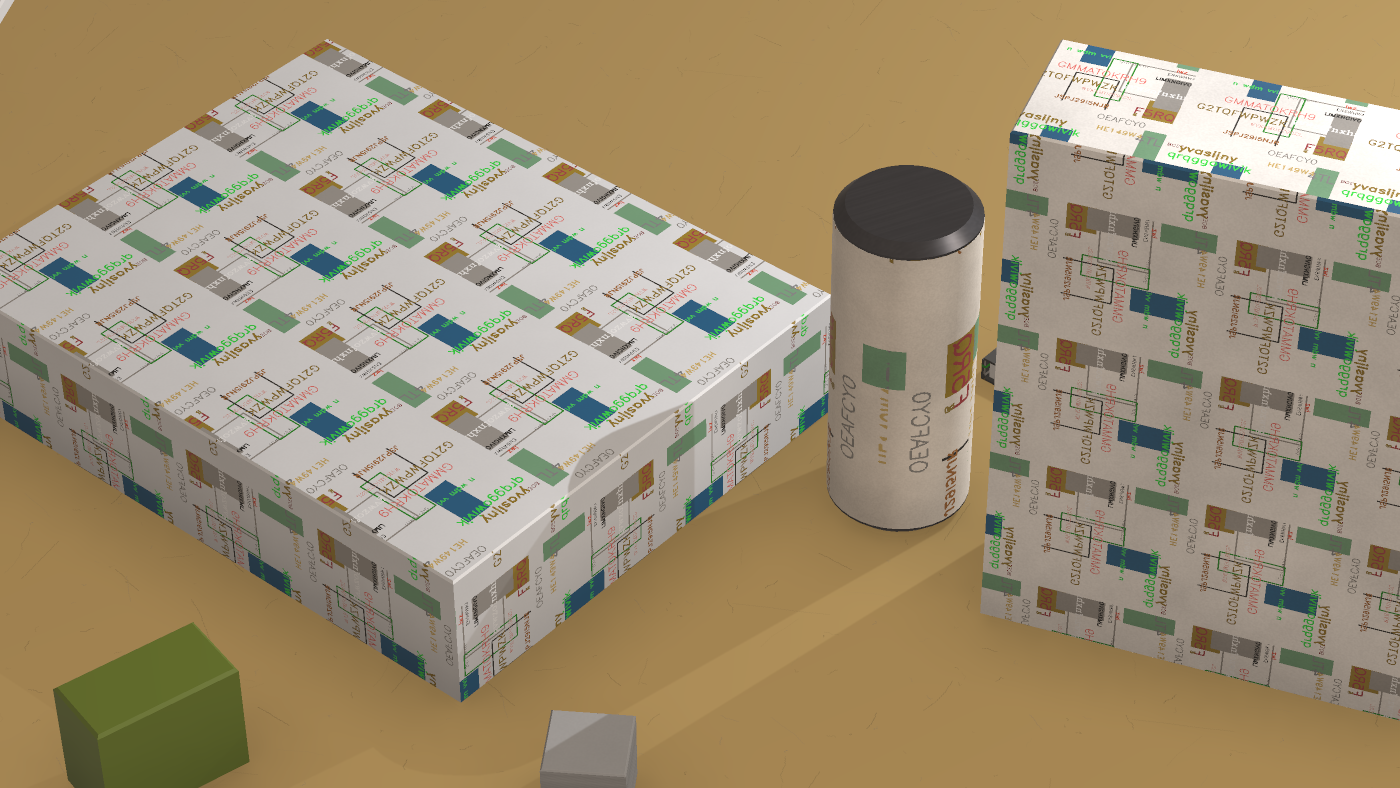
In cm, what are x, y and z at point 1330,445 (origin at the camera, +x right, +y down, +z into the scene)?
(20.7, 1.7, 119.4)

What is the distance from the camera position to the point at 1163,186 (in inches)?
45.45

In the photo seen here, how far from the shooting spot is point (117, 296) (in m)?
1.350

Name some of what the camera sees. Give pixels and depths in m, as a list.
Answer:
- box (401, 359): 1.321 m
- can (903, 346): 1.272 m

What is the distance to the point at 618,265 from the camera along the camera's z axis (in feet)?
4.472

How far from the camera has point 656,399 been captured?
130.3 centimetres

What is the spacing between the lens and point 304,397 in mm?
1304

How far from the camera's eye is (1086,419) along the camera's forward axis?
1225 mm

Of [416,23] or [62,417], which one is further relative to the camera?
[416,23]

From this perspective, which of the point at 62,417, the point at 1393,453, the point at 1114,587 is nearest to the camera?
the point at 1393,453

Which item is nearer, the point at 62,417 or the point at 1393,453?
the point at 1393,453

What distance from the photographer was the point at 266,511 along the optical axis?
1.287m

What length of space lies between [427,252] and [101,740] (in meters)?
0.262

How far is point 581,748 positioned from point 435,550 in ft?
0.291

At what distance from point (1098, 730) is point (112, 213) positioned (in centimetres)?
42.9

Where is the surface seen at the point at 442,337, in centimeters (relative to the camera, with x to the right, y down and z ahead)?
(-9.4, -2.1, 133.1)

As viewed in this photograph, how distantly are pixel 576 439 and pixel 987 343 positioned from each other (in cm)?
20.8

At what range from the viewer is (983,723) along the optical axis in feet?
4.126
